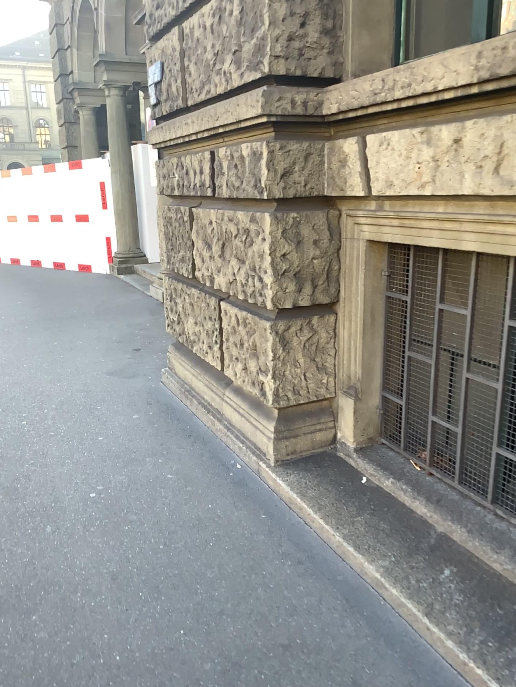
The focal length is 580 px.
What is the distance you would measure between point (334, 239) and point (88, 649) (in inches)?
75.5

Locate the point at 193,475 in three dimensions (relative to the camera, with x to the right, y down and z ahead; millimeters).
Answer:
(-336, 692, 3047)

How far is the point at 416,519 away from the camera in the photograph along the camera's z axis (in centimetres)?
237

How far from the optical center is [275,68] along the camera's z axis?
253 cm

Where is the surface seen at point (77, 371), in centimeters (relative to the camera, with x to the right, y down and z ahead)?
(-150, 23, 484)

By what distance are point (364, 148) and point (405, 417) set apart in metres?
1.26

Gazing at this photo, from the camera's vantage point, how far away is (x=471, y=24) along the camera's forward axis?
118 inches

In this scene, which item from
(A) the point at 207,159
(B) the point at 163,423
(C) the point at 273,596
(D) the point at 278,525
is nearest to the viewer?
(C) the point at 273,596

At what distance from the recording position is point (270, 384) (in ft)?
9.42

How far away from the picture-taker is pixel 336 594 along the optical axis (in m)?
2.12

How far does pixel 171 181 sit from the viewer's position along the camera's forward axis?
3.75 meters

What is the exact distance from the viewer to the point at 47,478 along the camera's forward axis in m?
3.11

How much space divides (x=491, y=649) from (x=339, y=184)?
1821 millimetres

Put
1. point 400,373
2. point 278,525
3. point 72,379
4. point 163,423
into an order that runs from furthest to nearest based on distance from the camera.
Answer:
point 72,379, point 163,423, point 400,373, point 278,525

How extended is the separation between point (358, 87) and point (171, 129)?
1.71 meters

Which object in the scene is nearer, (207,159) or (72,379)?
(207,159)

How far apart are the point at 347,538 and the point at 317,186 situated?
59.8 inches

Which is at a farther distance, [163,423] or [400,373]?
[163,423]

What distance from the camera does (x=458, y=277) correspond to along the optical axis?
7.56 feet

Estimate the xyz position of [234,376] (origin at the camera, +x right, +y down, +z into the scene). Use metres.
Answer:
(-0.13, 0.19, 3.30)

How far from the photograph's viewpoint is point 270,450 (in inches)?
117

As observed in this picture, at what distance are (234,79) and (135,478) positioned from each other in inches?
81.1
